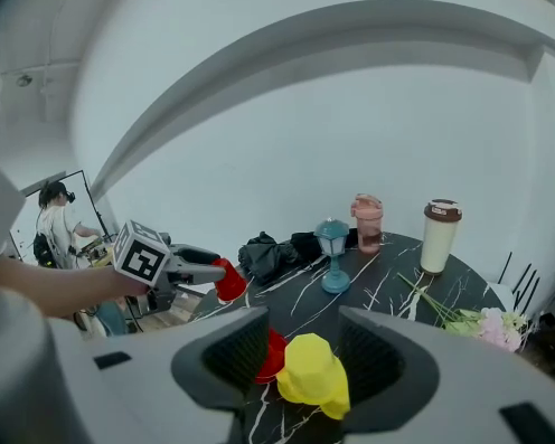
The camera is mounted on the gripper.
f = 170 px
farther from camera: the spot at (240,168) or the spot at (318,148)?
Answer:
the spot at (240,168)
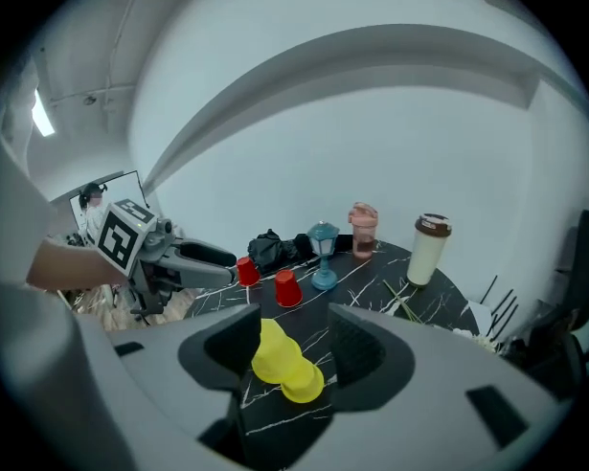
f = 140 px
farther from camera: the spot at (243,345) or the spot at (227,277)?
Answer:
the spot at (227,277)
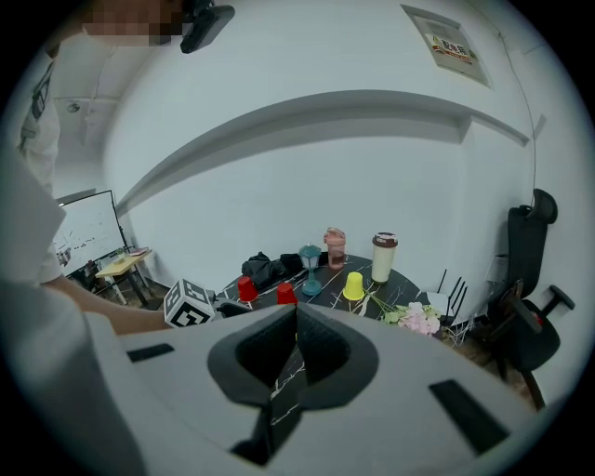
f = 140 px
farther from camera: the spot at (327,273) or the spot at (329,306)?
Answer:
the spot at (327,273)
